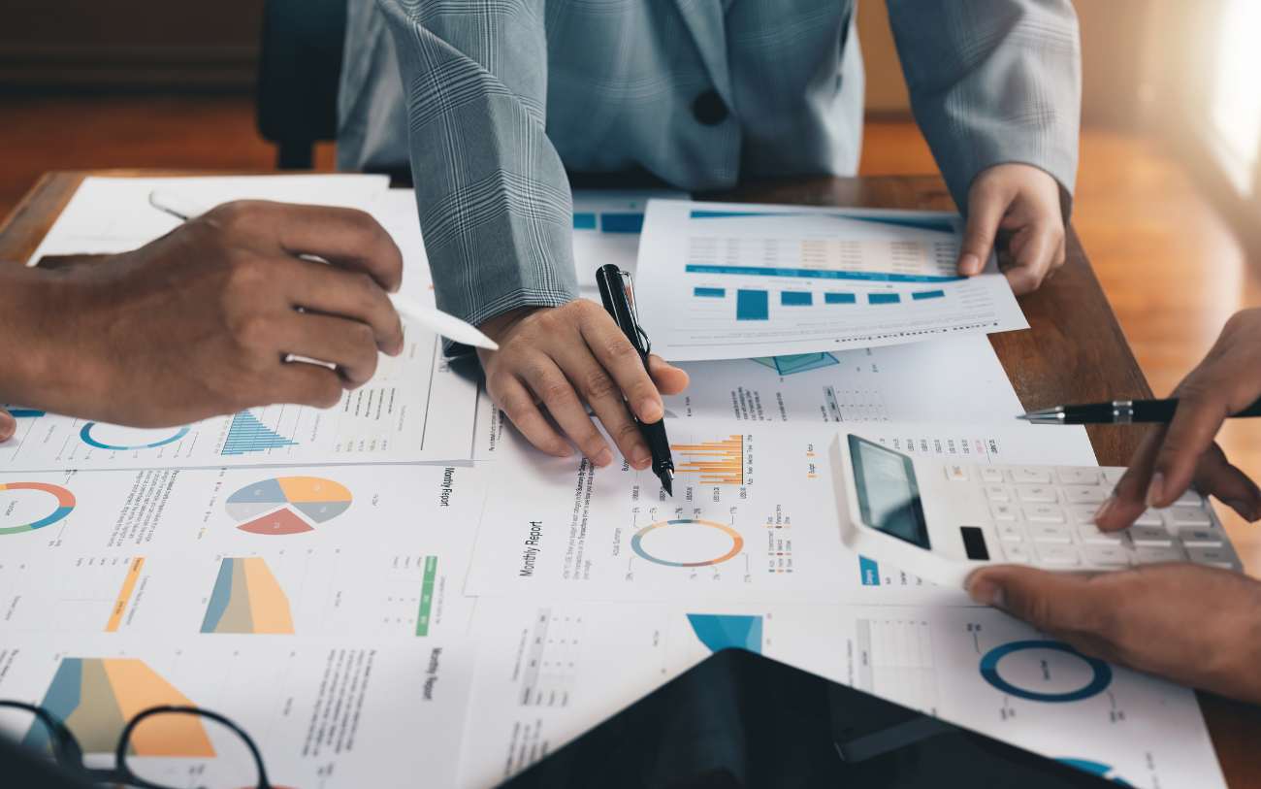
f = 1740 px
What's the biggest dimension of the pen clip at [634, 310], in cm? 4.4 cm
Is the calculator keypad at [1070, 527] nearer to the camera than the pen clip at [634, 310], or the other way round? the calculator keypad
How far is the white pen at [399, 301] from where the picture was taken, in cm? 74.2 cm
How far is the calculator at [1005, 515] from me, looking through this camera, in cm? 74.9 cm
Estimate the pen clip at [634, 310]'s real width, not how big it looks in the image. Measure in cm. 0.4 cm
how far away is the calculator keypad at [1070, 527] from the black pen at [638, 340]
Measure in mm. 235 mm
